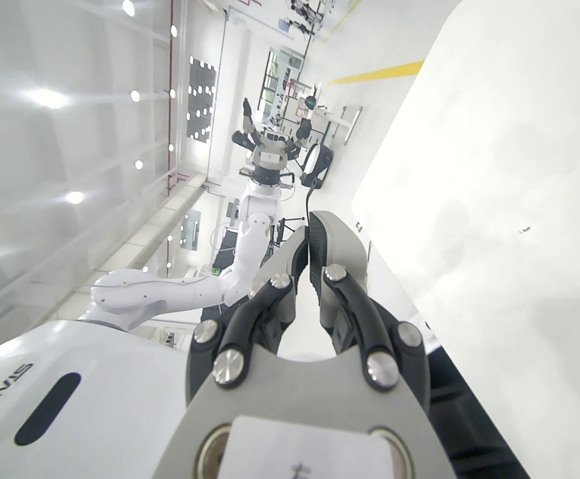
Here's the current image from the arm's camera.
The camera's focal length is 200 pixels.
Question: Roughly how far is pixel [194, 114] from pixel [116, 335] in the actual scene in cm? Reply in plain English.
Answer: 860.2 cm or so.

Question: Camera distance of pixel [116, 335] in cm? Reply in plain English.
Answer: The camera is 35.1 cm from pixel [116, 335].

Question: the camera and pixel [474, 338] less than 10 cm apart?
Answer: No.

Question: Give me the difference in range between pixel [194, 114] and pixel [109, 22], the first being farther. Give it in cm. Reply in plain English.
Answer: Roughly 287.1 cm farther from the camera.

Question: How far away does pixel [499, 188] sit from the point where this was shot in cm? Reply in plain English.
Answer: Estimated at 30.8 cm.

Question: depth of pixel [248, 198]
Give it in cm. Reply in plain English.
Answer: Roughly 46.5 cm from the viewpoint.

Question: How far back from the lens is pixel [474, 307] in cm? Reply in plain English.
Answer: Maybe 30.1 cm.

